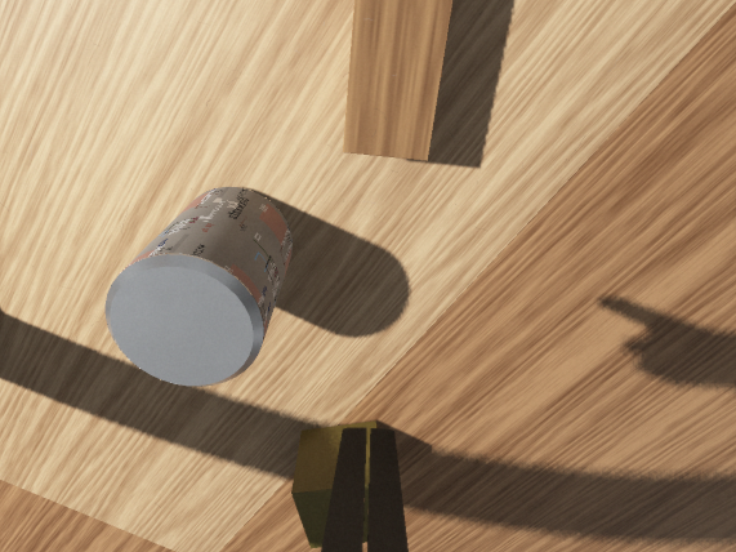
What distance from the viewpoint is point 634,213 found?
0.317 meters

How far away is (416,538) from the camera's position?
0.467m

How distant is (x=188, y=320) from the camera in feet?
0.730

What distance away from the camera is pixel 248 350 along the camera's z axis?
0.230 m

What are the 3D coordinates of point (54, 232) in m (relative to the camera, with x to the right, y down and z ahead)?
(-0.209, -0.029, 0.320)

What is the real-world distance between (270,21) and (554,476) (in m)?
0.419

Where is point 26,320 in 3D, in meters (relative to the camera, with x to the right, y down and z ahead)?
(-0.250, 0.032, 0.352)

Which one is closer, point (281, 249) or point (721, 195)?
point (281, 249)

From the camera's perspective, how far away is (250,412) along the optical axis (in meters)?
0.392

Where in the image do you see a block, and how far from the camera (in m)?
[397,56], 0.225 m

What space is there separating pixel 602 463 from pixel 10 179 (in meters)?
0.498

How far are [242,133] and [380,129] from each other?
0.320 ft

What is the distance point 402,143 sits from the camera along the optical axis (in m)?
0.244

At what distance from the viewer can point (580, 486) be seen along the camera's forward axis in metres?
0.435

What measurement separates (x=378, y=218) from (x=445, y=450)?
219mm

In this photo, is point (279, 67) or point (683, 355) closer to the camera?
point (279, 67)

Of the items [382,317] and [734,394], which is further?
[734,394]

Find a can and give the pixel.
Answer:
(203, 289)

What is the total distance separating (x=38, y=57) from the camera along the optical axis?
10.69 inches
